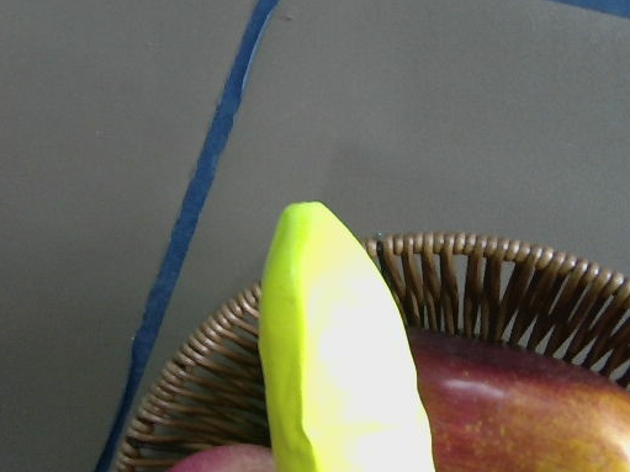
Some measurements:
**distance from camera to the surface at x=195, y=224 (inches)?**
about 9.8 inches

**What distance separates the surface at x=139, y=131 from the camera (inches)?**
about 10.2 inches

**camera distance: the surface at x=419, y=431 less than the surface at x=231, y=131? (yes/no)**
yes

